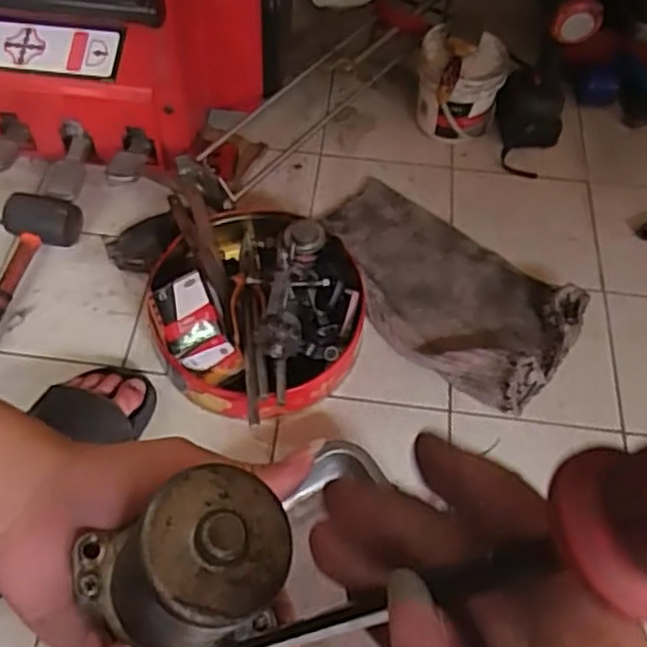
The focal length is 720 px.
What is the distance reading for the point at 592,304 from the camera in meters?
0.95

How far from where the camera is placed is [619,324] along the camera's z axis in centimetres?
93.9

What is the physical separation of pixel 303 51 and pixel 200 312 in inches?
27.55

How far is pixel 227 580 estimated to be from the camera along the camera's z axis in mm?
223

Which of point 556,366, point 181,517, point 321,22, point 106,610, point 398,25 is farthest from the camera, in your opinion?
point 321,22

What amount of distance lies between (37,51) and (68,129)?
198mm

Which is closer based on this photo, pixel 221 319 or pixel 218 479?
pixel 218 479

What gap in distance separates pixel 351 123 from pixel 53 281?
0.52 meters

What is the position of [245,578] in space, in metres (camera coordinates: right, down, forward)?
(-0.024, 0.077, 0.224)

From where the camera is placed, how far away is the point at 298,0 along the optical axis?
4.154 ft

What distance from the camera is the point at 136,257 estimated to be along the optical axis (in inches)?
36.83

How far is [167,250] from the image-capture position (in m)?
0.92

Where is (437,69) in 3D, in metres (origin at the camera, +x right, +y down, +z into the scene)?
(0.163, -0.366, 1.029)

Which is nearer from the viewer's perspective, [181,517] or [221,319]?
[181,517]

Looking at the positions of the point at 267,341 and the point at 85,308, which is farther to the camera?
the point at 85,308

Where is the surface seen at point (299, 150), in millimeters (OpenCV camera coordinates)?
(-37, -257, 1060)

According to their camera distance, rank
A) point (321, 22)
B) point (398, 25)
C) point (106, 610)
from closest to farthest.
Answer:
1. point (106, 610)
2. point (398, 25)
3. point (321, 22)

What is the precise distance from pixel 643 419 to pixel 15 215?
0.83 m

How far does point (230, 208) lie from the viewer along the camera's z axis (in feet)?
3.04

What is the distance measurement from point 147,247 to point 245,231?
0.13 m

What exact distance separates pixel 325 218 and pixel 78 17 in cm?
40.4

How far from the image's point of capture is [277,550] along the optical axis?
233mm

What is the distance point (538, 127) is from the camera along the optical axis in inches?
42.75
